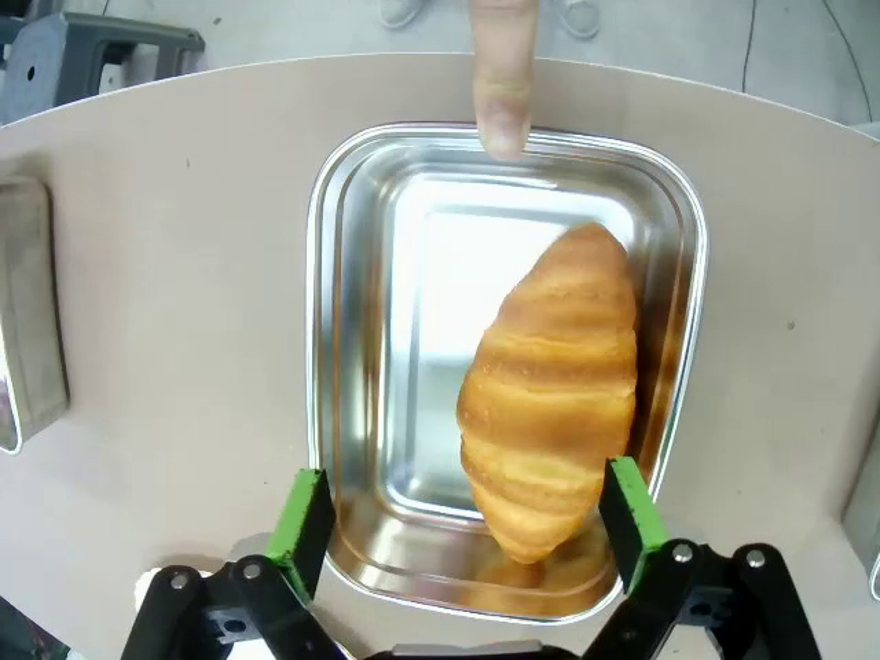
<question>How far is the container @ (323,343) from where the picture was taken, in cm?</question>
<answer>17.2 cm.</answer>
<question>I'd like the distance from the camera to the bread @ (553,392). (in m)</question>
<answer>0.170 m.</answer>
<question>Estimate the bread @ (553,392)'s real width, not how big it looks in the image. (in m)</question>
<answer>0.065 m.</answer>
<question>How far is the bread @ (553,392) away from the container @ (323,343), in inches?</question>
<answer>3.3 in.</answer>
